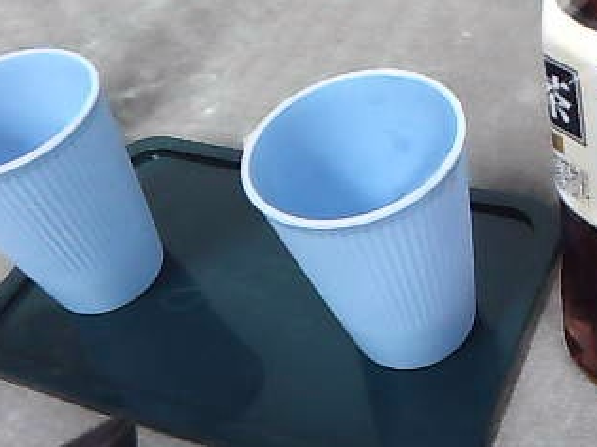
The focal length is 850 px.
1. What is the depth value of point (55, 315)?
Roughly 44.1cm.
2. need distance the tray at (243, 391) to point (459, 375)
Roughly 9.4cm.
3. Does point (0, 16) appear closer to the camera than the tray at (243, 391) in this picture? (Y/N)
N
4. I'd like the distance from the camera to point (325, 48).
The camera is 53.7cm from point (325, 48).
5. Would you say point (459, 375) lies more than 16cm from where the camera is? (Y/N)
Y
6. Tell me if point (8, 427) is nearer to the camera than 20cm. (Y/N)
N
